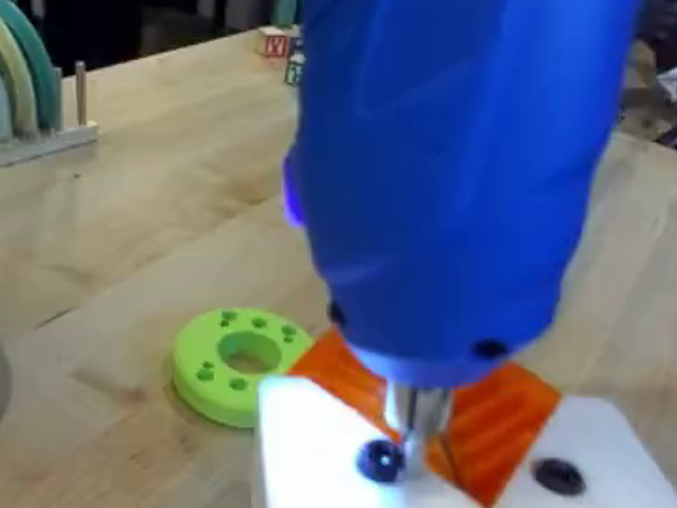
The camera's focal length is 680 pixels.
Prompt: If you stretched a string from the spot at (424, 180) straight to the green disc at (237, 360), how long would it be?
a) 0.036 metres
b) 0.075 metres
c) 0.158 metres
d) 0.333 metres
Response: d

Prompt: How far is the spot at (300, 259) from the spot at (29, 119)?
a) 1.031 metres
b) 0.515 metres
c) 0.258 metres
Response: c

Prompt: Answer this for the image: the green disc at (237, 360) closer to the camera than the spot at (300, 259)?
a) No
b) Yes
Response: b

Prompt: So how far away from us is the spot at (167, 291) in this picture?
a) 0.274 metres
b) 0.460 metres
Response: b

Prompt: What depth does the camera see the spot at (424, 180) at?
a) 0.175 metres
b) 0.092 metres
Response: b

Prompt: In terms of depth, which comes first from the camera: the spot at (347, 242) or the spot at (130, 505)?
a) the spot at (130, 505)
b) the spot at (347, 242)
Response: b

